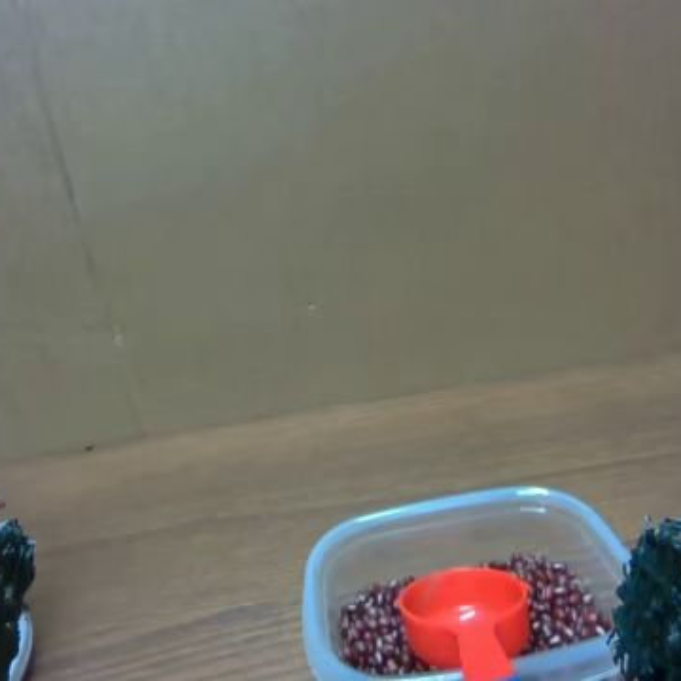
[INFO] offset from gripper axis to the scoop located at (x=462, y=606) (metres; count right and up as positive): [+0.068, -0.197]
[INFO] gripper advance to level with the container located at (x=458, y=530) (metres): 0.200
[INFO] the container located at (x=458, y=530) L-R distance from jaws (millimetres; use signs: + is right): +70
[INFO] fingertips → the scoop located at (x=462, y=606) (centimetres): 26.9
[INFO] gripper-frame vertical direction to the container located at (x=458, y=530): down
